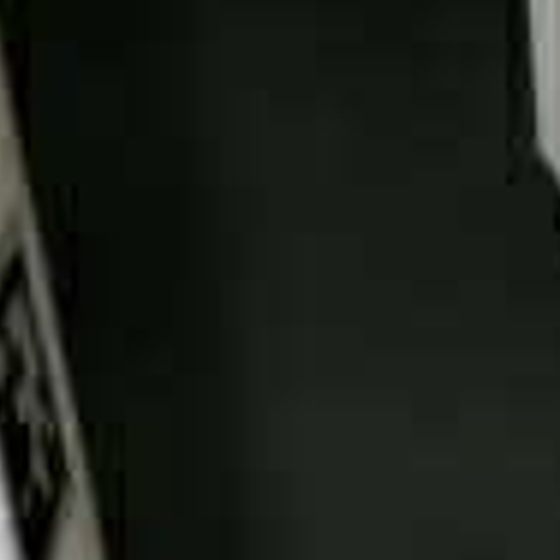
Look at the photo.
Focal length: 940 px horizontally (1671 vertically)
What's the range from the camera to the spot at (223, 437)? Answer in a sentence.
From where the picture was taken, the spot at (223, 437) is about 13.6 centimeters away.
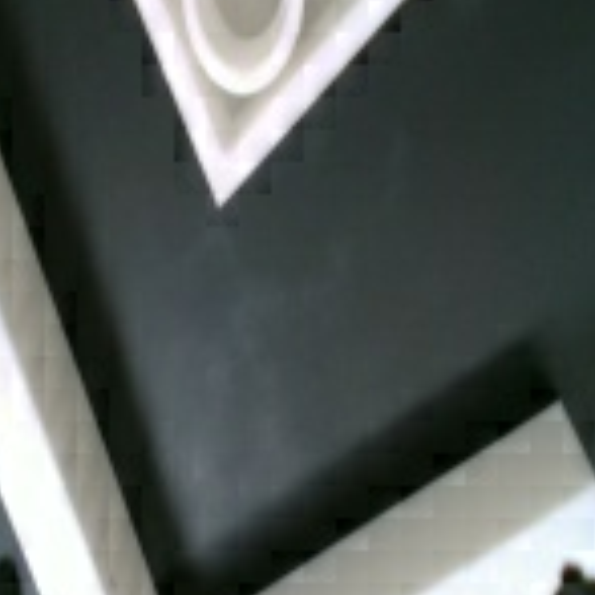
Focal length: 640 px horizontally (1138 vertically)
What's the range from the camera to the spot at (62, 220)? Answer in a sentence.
From where the picture was taken, the spot at (62, 220) is about 20.7 centimeters away.
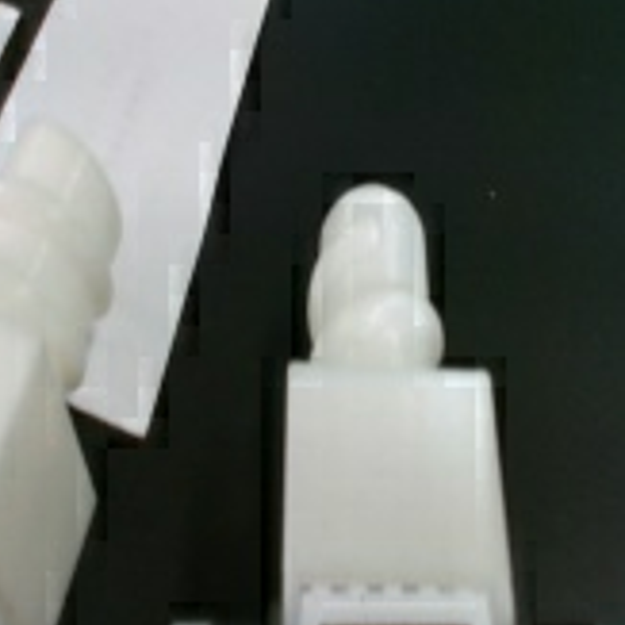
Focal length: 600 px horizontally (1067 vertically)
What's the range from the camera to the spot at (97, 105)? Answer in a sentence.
From where the picture was taken, the spot at (97, 105) is about 14.7 centimeters away.
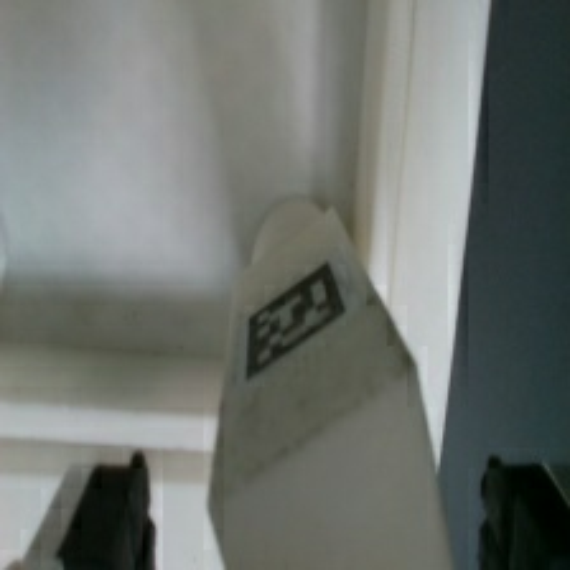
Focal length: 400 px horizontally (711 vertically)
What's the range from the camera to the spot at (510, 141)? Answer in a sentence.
From where the picture was taken, the spot at (510, 141) is about 14.2 centimeters away.
